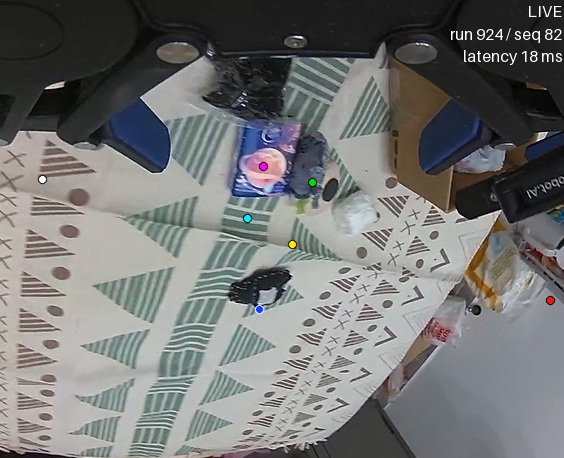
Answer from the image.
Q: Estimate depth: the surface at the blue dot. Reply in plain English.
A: 481 mm.
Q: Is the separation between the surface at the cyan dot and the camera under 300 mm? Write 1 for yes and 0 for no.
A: 0
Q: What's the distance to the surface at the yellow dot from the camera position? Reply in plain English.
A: Estimated at 432 mm.
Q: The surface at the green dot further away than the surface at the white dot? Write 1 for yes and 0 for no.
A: 1
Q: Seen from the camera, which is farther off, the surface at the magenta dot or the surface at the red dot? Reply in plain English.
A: Farther: the surface at the red dot
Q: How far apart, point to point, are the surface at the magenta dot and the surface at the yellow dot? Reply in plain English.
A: Around 111 mm.
